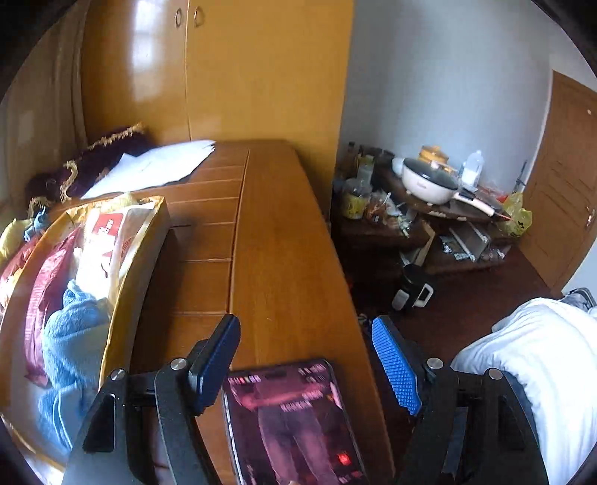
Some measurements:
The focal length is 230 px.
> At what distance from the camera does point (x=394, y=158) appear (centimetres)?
107.8 cm
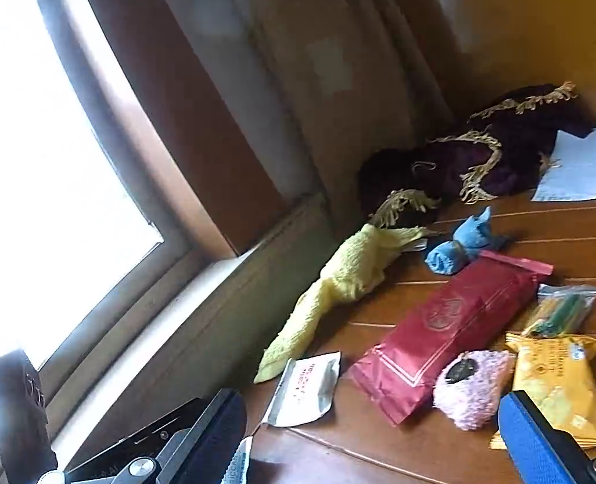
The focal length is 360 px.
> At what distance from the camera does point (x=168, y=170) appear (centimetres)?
41.7 cm
